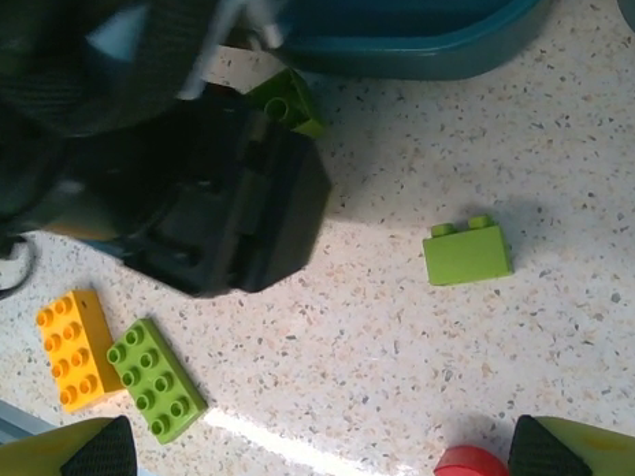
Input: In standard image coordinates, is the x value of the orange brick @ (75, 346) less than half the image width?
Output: yes
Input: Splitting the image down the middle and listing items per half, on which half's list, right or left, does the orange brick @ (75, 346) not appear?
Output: right
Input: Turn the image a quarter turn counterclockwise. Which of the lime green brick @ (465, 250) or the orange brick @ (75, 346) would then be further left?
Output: the lime green brick
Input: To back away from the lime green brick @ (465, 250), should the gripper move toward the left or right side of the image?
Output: left
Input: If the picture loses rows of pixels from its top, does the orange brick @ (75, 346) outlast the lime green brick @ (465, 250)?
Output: yes
